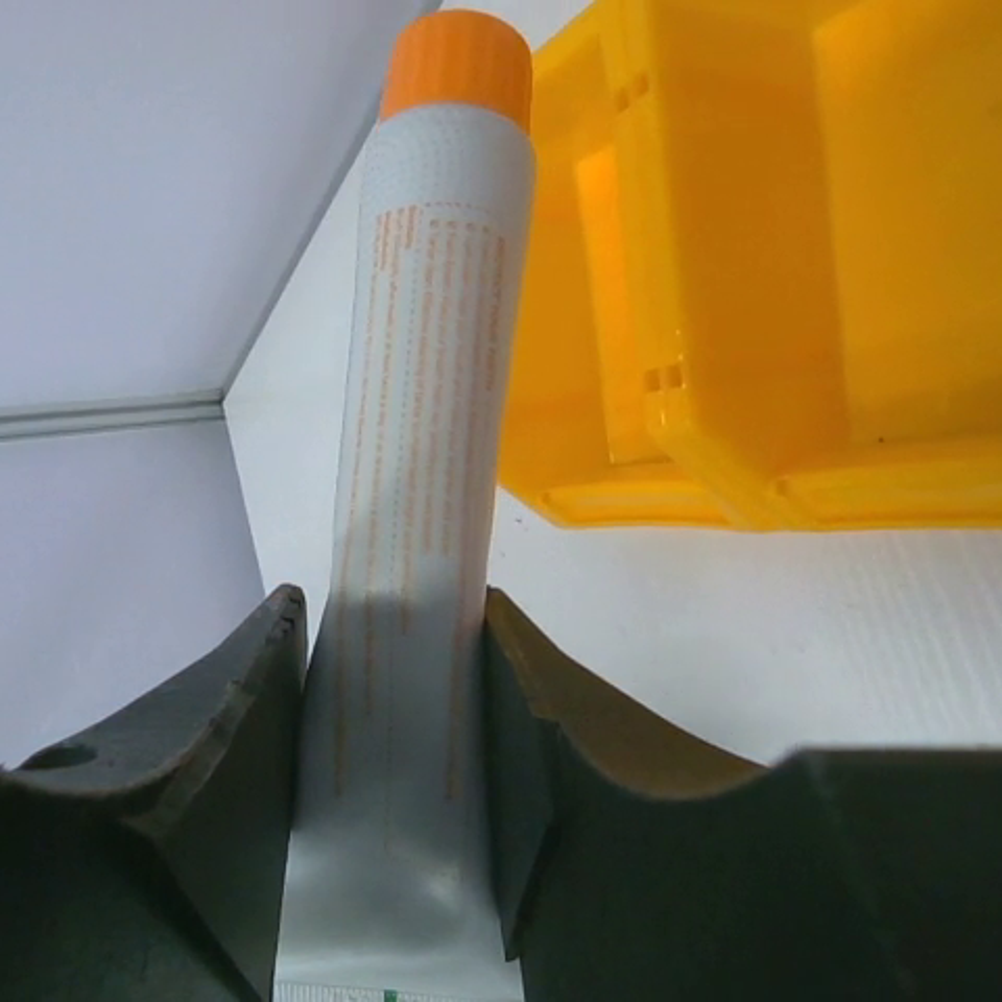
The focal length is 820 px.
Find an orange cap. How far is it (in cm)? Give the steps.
Pixel: (464, 57)
Endpoints: (391, 61), (530, 73)
Apparent size = sqrt((530 - 391)^2 + (73 - 61)^2) = 140 px
Actual size ≈ 2.4 cm
Distance = focal length * actual size / apparent size = 820 * 2.4 / 140 = 14.1 cm
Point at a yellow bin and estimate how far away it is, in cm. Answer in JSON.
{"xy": [794, 324], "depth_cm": 26.5}
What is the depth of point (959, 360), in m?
0.244
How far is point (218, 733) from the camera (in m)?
0.080
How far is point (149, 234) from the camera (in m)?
0.651
